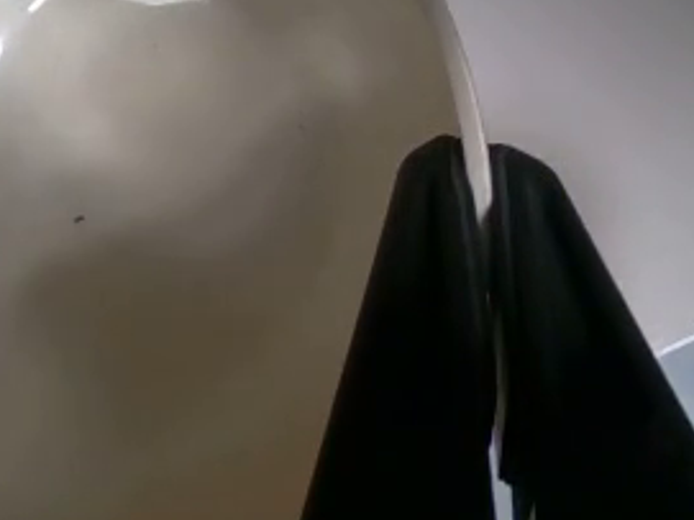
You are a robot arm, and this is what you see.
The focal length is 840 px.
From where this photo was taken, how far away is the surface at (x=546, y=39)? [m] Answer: approximately 0.185 m
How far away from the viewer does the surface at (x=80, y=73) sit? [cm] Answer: approximately 17.5 cm
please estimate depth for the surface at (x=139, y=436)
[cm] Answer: approximately 16.9 cm
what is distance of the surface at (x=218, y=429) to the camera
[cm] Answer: approximately 16.7 cm
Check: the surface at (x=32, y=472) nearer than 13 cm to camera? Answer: nope
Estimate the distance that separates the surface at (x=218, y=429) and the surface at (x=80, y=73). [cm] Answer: approximately 7.8 cm
